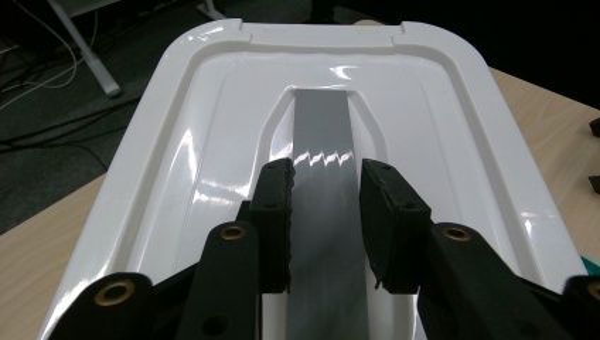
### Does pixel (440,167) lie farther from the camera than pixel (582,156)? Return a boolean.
false

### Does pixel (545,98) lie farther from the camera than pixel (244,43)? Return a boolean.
true

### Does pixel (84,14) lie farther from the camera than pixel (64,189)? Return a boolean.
true

